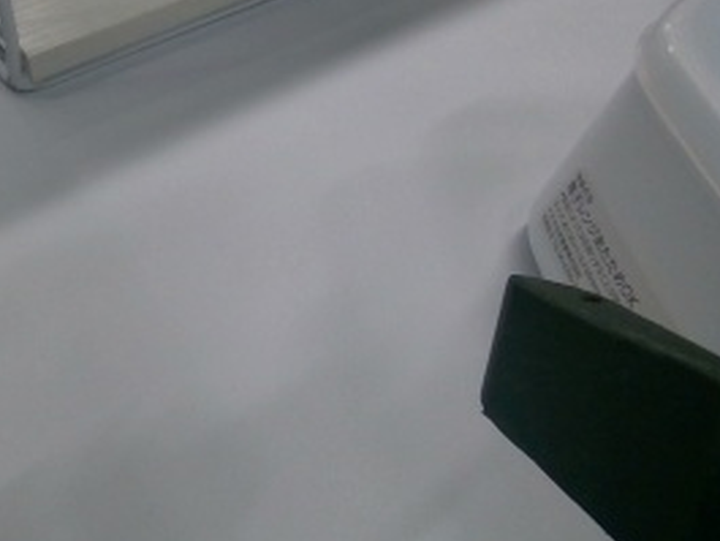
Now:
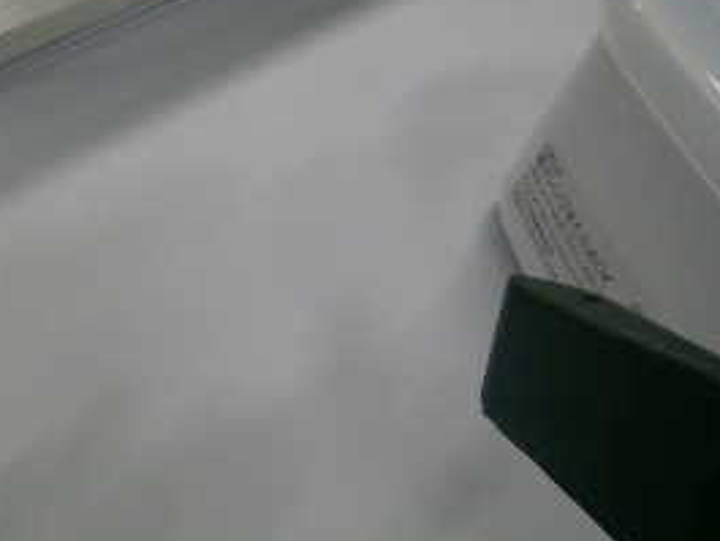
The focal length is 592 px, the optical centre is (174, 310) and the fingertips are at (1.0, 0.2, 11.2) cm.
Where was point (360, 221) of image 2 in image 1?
[391, 239]
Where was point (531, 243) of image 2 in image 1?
[559, 265]
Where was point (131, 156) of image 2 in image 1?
[177, 167]
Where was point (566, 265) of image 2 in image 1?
[593, 286]
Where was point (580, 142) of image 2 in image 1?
[610, 173]
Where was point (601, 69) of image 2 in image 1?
[634, 105]
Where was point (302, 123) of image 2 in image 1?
[342, 143]
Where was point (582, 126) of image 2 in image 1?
[614, 157]
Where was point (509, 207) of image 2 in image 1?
[538, 231]
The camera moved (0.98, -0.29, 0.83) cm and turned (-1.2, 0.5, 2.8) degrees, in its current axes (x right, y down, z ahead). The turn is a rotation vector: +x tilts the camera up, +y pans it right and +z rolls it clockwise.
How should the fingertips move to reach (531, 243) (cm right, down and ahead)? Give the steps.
In image 1: (559, 265)
Lens distortion: small
Corrected for the turn = (559, 265) rotated by (1.2, -0.5, -2.8) degrees = (550, 234)
Shift in x = 550 − 531 = 19 px
Pixels from centre = 550 − 174 = 376 px
Depth = (focal length × move right − pixels from centre × move ahead) ÷ shift = (592 × 0.98 − 376 × 0.83) ÷ 19 = (580.16 − 312.08) ÷ 19 = 268.08 ÷ 19 = 14.1 cm
Right of the camera = (x − centre x) × depth ÷ focal length = (531 − 174) × 14.1 ÷ 592 = 8.5 cm
Down from the camera = (y − centre y) × depth ÷ focal length = (243 − 310) × 14.1 ÷ 592 = -1.6 cm
From the fingertips = (right, down, depth) − fingertips = (8.5, -1.6, 14.1) − (1.0, 0.2, 11.2) = (7.5, -1.8, 2.9) cm
Would closing now pinch that exact spot? no
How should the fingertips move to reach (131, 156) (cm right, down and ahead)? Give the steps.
In image 1: (177, 167)
Lens distortion: small
Corrected for the turn = (177, 167) rotated by (1.2, -0.5, -2.8) degrees = (165, 154)
Shift in x = 165 − 131 = 34 px
Pixels from centre = 165 − 174 = -9 px
Depth = (focal length × move right − pixels from centre × move ahead) ÷ shift = (592 × 0.98 − (-9) × 0.83) ÷ 34 = (580.16 − (-7.47)) ÷ 34 = 587.63 ÷ 34 = 17.3 cm
Right of the camera = (x − centre x) × depth ÷ focal length = (131 − 174) × 17.3 ÷ 592 = -1.3 cm
Down from the camera = (y − centre y) × depth ÷ focal length = (156 − 310) × 17.3 ÷ 592 = -4.5 cm
From the fingertips = (right, down, depth) − fingertips = (-1.3, -4.5, 17.3) − (1.0, 0.2, 11.2) = (-2.3, -4.7, 6.1) cm
Would closing now pinch that exact spot? no
